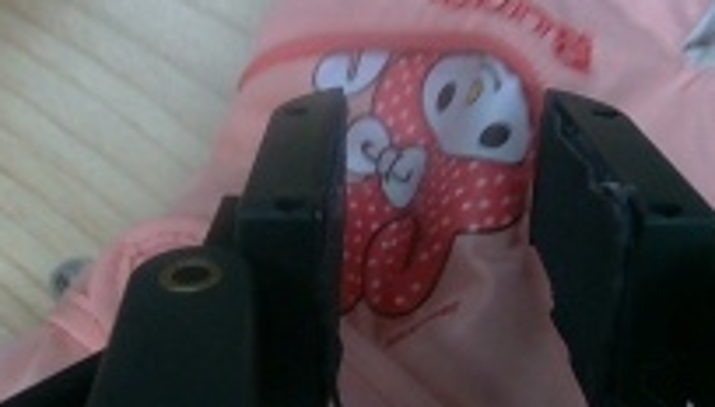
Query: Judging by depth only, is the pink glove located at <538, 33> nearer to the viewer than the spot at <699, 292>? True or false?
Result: false
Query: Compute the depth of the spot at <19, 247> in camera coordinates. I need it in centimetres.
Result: 14.8 cm
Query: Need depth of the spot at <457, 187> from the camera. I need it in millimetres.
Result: 110 mm
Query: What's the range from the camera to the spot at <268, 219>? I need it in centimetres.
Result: 7.4 cm
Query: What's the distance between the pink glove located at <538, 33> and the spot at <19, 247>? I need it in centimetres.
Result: 10.4 cm
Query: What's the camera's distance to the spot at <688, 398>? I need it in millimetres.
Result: 76 mm
